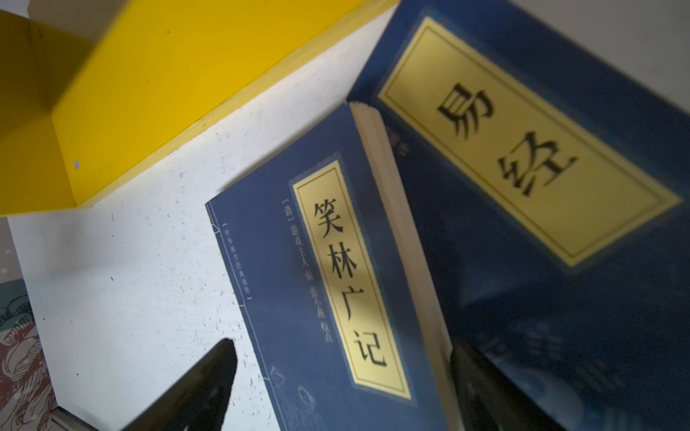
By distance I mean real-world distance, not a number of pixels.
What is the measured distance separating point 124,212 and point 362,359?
0.895ft

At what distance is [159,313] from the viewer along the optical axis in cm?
24.0

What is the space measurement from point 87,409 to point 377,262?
597mm

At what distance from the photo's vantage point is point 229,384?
90 millimetres

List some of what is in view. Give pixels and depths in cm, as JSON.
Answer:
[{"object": "yellow shelf", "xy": [168, 74], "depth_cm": 16.3}, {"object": "table", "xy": [130, 279], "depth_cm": 25.8}]

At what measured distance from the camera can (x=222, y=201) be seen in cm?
15.0

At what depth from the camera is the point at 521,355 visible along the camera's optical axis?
93mm

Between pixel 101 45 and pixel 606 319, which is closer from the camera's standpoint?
pixel 606 319

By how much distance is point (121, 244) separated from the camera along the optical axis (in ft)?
0.840

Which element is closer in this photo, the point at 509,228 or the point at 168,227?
the point at 509,228

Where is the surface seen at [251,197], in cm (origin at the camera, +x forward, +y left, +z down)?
(13.3, 5.1, -0.8)

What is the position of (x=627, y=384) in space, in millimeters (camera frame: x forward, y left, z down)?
(80, -94, 54)

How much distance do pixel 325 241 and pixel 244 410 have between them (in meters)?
0.184

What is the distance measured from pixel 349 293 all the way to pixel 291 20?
12.3 centimetres

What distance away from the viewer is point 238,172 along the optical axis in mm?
163

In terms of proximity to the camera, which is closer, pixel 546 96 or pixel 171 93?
pixel 546 96

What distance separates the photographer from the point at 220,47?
0.456ft

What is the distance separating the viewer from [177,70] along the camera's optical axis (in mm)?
158
